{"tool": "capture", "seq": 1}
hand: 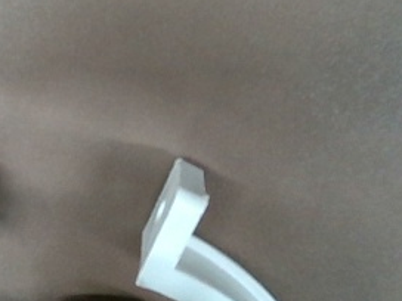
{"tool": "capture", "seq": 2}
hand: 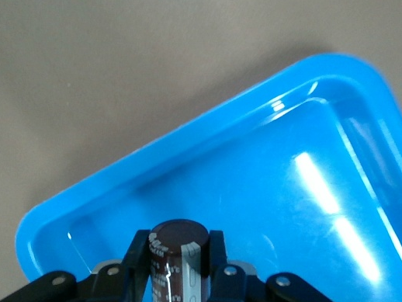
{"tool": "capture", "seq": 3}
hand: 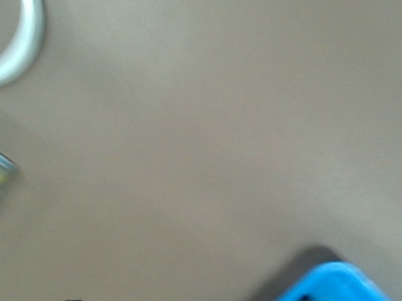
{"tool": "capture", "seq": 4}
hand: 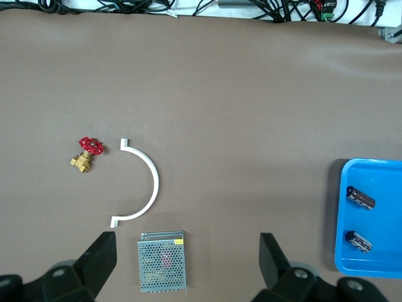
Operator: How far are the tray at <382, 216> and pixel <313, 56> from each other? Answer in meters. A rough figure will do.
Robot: 0.41 m
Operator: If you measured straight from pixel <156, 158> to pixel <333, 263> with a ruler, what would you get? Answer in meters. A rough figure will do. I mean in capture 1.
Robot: 0.06 m
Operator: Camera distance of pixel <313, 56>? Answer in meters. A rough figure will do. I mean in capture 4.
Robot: 0.56 m
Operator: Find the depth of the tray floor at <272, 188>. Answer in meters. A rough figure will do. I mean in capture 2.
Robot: 0.21 m
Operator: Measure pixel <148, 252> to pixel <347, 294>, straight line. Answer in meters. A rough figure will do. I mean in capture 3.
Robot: 0.26 m
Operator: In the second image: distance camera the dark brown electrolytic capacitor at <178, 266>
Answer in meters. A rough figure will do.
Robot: 0.13 m
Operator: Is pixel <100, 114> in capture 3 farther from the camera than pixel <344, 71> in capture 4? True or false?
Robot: False
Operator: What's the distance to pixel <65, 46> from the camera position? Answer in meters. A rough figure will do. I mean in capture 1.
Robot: 0.14 m
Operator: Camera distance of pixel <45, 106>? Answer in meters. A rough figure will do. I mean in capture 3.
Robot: 0.44 m
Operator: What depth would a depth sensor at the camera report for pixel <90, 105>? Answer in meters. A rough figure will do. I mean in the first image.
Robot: 0.14 m
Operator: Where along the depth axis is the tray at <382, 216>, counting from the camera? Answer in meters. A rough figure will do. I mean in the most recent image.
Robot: 0.57 m
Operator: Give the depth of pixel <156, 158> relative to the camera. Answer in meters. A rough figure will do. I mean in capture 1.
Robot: 0.15 m
